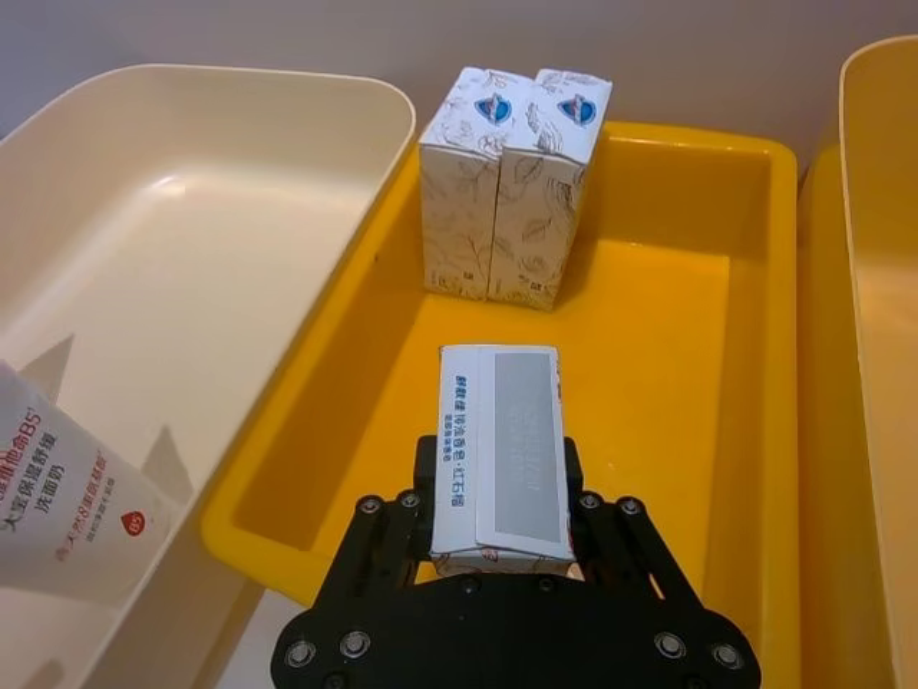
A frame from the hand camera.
**gripper aperture needed for the carton @ 550,147? Roughly is fine. Answer in a sentence.**
It measures about 35 mm.

**depth check: the large yellow tub @ 670,323 vs the carton @ 550,147, which is farther
Answer in a sentence.**
The large yellow tub is the farther one.

**Need to know how long the carton @ 550,147 is before moving on. Roughly is fine. Tell me briefly.**
Looks like 112 mm.

